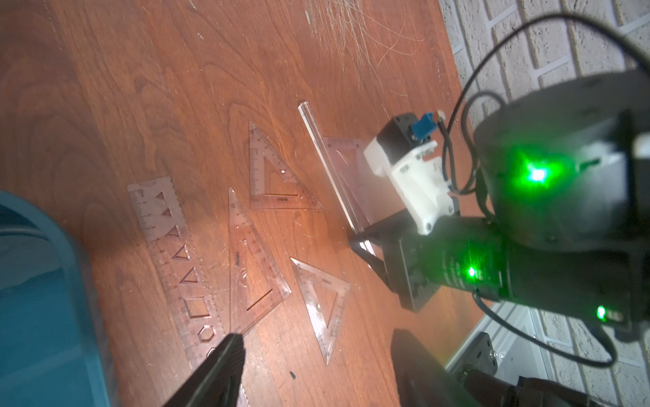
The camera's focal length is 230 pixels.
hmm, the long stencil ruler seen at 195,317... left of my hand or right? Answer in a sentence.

With the gripper as reference, the long stencil ruler seen at 195,317 sits to the left.

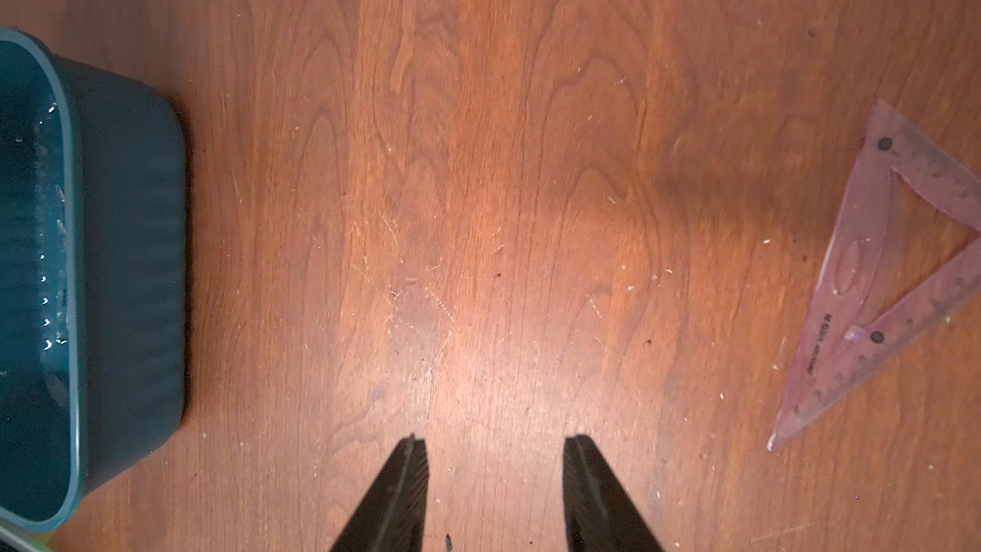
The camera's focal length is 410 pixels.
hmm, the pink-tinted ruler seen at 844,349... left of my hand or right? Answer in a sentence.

With the gripper as reference, the pink-tinted ruler seen at 844,349 sits to the right.

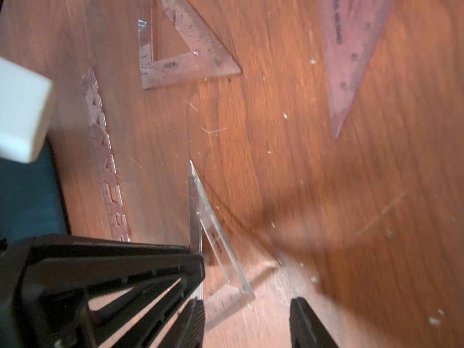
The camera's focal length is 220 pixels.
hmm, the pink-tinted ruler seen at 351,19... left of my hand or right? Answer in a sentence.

With the gripper as reference, the pink-tinted ruler seen at 351,19 sits to the right.

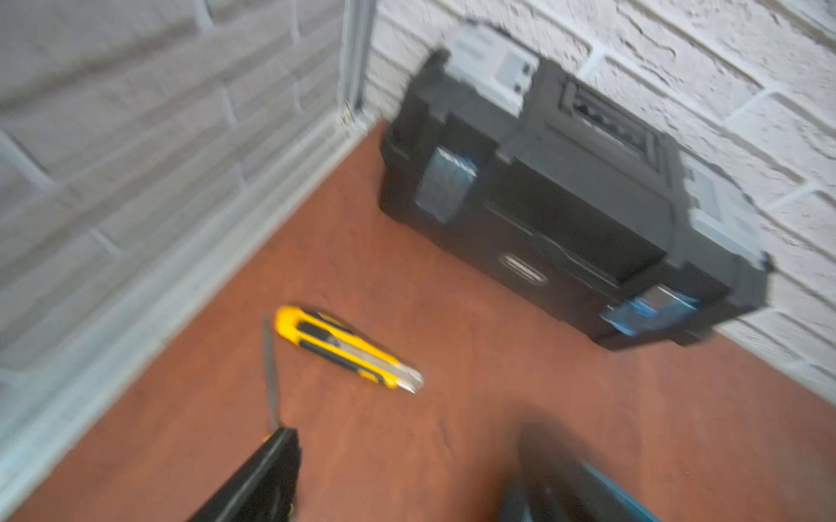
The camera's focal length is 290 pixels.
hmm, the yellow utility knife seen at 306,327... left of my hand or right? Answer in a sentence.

With the gripper as reference, the yellow utility knife seen at 306,327 sits to the left.

